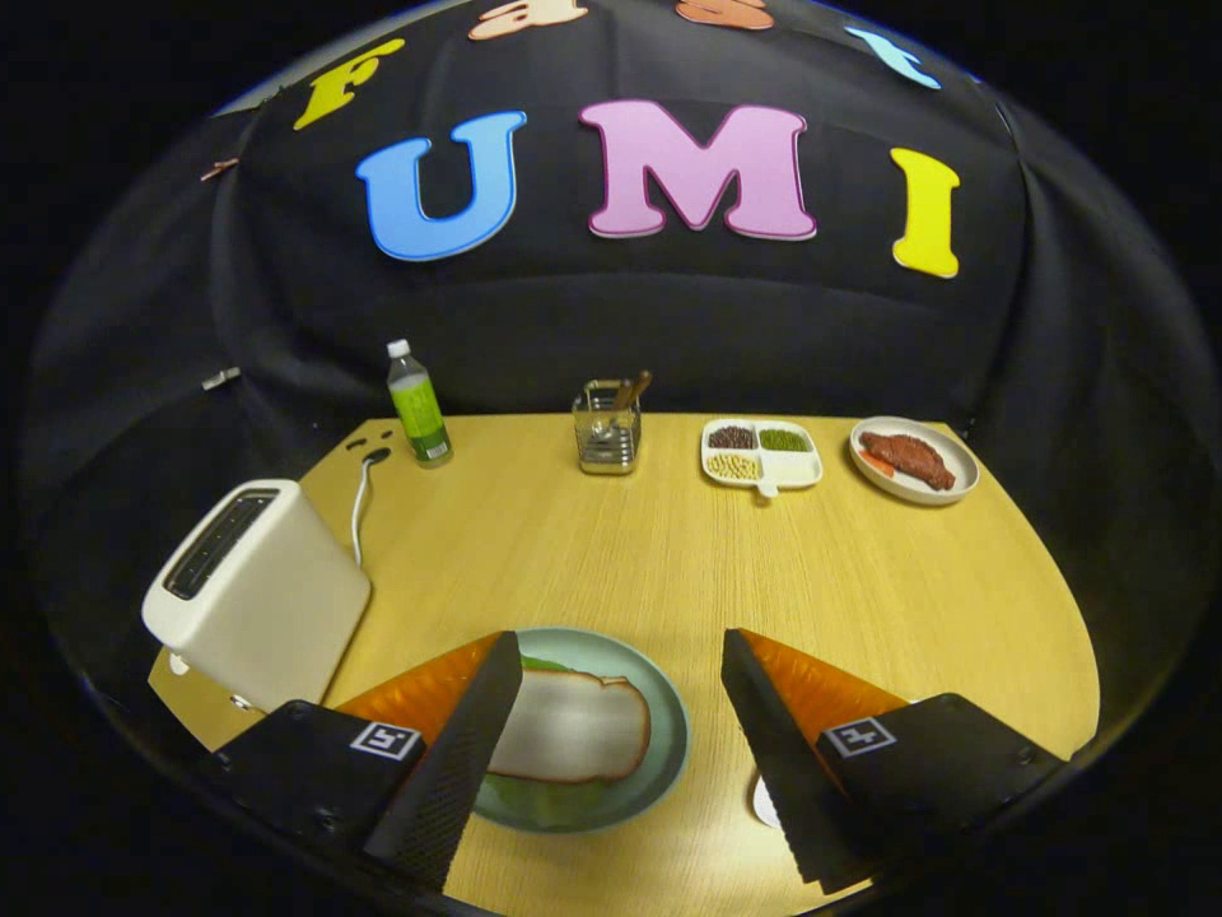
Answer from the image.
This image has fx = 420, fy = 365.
**Pushing the green-labelled bottle at (418, 406) rightward: does that bring it nearer the image centre?**
yes

**Would the green-labelled bottle at (418, 406) be cut away before the middle if you cropped the photo bit by bit from its right side?**
no

